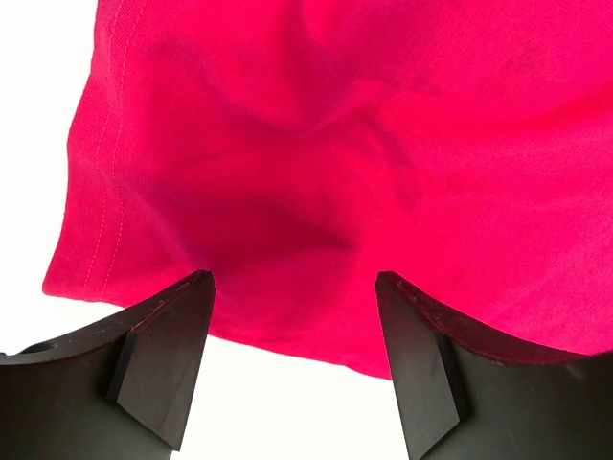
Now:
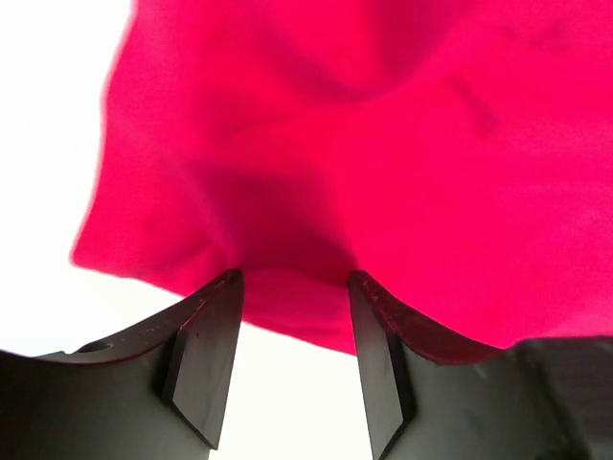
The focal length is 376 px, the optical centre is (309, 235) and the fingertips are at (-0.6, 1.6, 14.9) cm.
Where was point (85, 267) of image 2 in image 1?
[57, 295]
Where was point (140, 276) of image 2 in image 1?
[109, 299]
